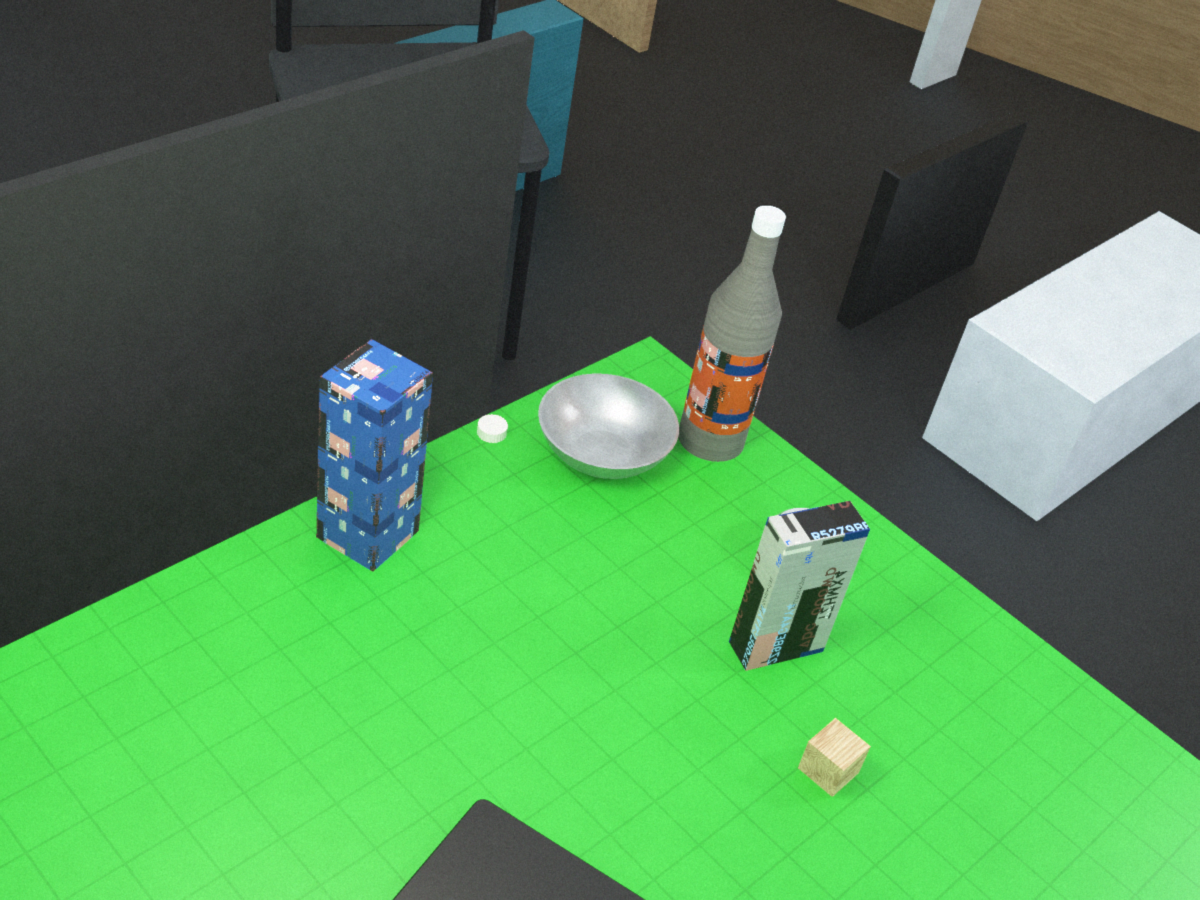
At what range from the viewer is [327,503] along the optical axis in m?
1.424

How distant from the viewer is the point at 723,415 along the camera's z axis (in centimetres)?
158.8

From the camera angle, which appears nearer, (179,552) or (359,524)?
(359,524)

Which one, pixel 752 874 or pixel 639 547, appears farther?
pixel 639 547

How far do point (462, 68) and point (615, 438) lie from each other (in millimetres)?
461

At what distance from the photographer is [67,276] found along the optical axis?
1476mm

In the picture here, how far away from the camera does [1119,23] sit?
13.021 ft

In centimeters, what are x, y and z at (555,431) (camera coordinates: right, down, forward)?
(-4.8, -2.0, 160.9)

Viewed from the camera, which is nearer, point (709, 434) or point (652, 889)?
point (652, 889)

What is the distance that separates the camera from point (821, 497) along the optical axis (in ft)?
5.305

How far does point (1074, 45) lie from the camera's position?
4057 millimetres

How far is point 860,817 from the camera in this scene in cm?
131.6

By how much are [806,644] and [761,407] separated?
149.6 cm

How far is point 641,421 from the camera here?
1639mm

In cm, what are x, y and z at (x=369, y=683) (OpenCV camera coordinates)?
(-20.9, 21.2, 134.6)

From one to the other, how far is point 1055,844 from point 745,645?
328 millimetres

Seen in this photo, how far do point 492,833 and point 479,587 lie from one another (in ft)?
0.932
